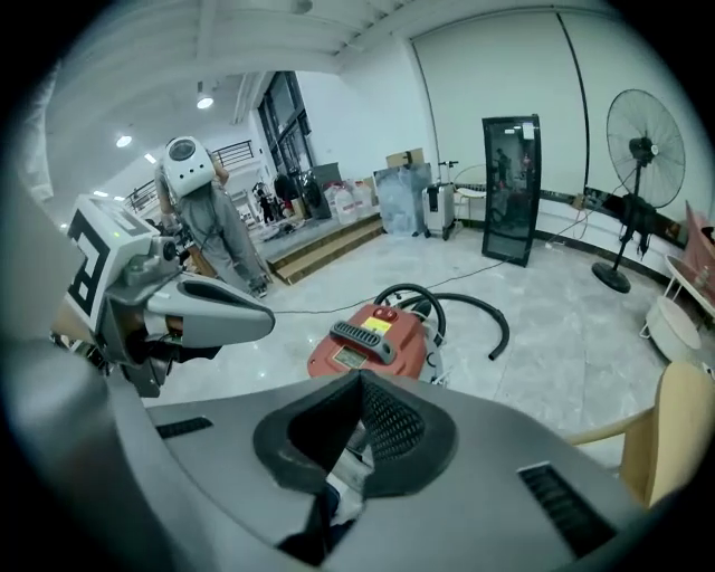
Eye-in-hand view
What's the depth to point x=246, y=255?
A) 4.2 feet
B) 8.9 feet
A
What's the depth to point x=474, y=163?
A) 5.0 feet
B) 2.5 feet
A
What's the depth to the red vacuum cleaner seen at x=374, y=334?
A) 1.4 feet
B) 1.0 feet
B
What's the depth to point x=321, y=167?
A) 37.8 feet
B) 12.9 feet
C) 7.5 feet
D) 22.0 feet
C
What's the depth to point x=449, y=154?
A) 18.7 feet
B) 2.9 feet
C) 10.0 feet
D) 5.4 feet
D
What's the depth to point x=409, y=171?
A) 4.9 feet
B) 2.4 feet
A
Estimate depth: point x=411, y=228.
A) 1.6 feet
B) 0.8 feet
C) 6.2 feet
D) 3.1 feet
C
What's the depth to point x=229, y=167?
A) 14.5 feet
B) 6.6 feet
A
